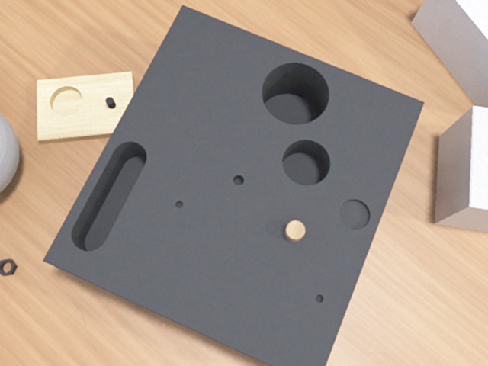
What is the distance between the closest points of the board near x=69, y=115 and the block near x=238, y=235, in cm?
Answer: 0.6 centimetres.
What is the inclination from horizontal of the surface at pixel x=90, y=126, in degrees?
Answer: 0°.
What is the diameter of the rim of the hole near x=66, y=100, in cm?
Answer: 2.2 centimetres.
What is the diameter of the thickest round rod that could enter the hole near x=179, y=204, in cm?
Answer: 0.4 centimetres.
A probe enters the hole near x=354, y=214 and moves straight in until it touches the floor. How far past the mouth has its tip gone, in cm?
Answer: 0.3 centimetres.
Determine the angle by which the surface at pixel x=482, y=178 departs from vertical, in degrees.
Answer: 90°.
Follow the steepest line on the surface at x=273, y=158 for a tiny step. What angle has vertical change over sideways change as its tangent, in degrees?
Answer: 0°.
